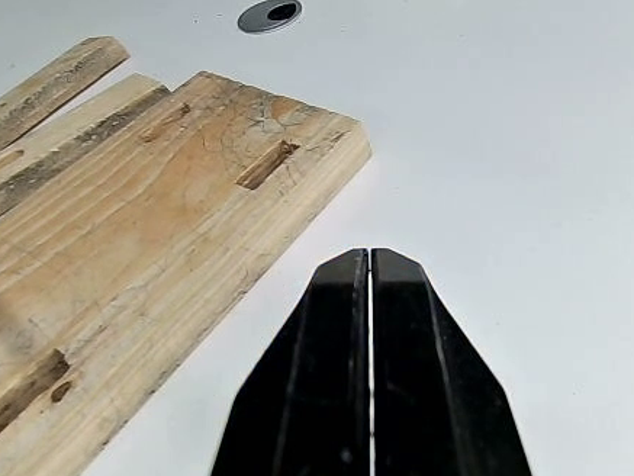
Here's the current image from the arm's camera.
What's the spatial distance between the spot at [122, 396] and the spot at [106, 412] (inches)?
Approximately 0.3 in.
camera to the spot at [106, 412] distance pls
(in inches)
I'd estimate 7.3 in.
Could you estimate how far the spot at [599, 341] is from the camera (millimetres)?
161 mm.
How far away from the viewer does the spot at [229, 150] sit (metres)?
Somewhere near 0.258 m.
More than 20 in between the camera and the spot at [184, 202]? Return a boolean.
false
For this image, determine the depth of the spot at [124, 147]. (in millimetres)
285 mm from the camera.
